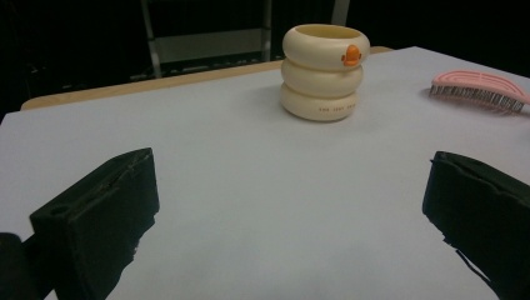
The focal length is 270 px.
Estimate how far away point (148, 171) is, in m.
0.084
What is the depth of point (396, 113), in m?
0.370
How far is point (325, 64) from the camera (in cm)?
29.5
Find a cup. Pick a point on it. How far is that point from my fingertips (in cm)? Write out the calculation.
Where the fingertips would meet: pixel (288, 168), depth ≈ 11.4 cm
Cup: pixel (324, 61), depth ≈ 29.4 cm
Ahead = object depth − fingertip depth = 29.4 − 11.4 = 18.0 cm
Right of the fingertips ≈ 5.5 cm
Down from the fingertips ≈ -10.3 cm
Total distance = √(ahead² + right² + down²) = √(18.0² + 5.5² + (-10.3)²) = 21.5 cm
